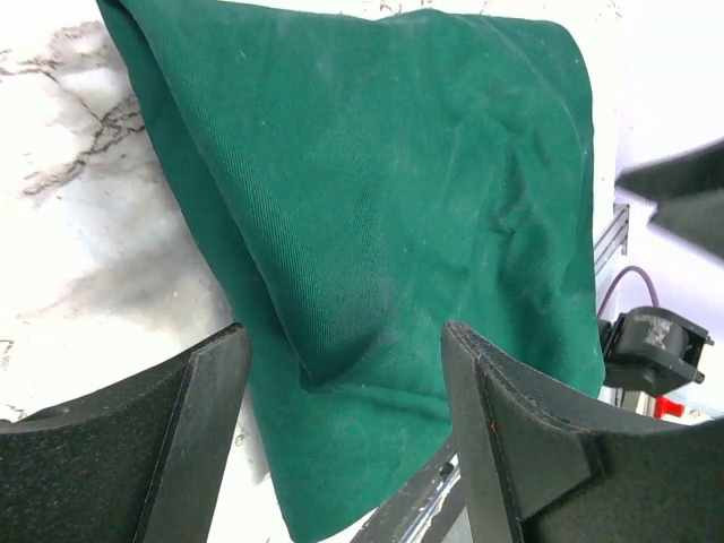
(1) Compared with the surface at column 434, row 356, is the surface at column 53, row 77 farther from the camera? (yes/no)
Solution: No.
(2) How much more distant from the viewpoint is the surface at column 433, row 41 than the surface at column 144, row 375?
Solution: About 109 millimeters.
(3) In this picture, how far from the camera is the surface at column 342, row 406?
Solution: About 204 millimeters.
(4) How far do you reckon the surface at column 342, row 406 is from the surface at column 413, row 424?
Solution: About 49 millimeters.
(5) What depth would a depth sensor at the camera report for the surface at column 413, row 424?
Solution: About 231 millimeters.
